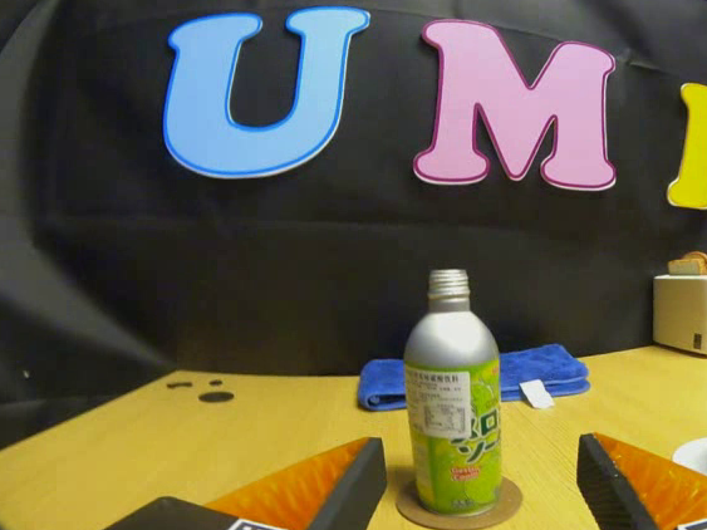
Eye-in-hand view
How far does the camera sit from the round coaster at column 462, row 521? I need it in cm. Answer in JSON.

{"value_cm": 23.5}

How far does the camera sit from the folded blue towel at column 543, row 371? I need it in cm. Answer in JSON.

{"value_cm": 53.9}

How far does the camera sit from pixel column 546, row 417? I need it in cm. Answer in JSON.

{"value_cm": 42.1}

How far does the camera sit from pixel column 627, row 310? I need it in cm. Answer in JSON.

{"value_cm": 66.2}

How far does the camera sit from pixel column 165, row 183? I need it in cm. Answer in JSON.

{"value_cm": 60.7}

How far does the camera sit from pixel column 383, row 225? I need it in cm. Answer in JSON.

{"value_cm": 62.2}

